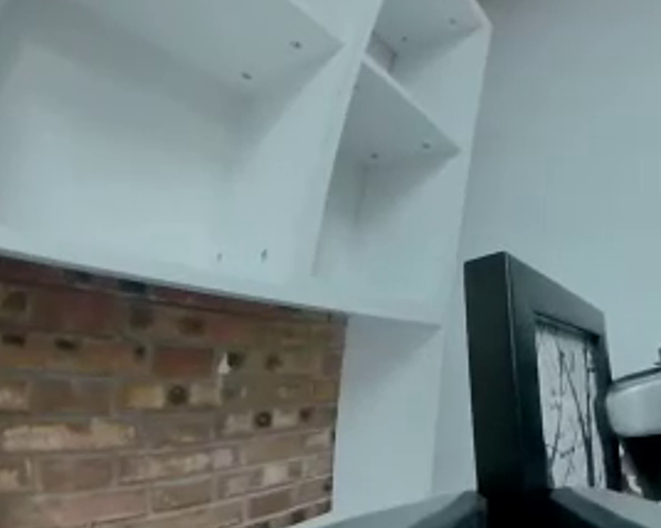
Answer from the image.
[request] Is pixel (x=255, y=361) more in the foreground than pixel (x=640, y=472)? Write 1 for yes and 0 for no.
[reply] 0
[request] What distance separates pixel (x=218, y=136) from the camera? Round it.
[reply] 0.64 m
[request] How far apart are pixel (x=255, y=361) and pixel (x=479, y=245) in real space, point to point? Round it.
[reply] 0.67 m
